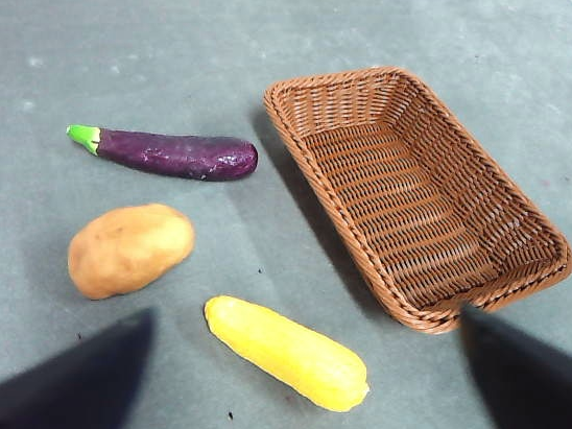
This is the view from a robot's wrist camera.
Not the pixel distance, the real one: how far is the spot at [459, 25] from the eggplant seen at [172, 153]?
22.9 in
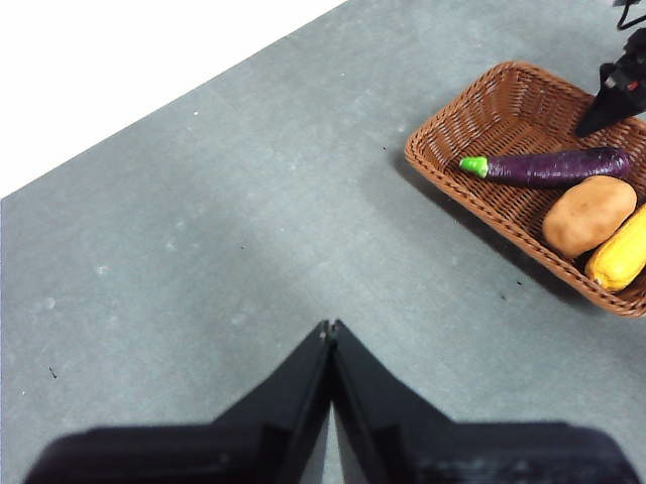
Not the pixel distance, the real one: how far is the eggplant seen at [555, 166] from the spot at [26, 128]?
25.7 in
